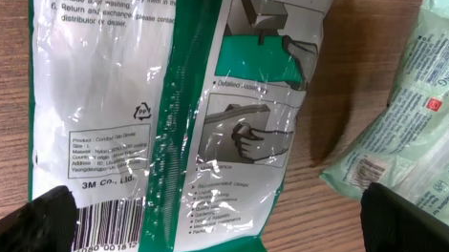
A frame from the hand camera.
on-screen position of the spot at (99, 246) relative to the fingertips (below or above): below
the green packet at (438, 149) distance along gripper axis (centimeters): 5.6
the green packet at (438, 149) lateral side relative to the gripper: right
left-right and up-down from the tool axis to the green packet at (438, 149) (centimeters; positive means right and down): [11.1, 2.1]
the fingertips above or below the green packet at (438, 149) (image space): below
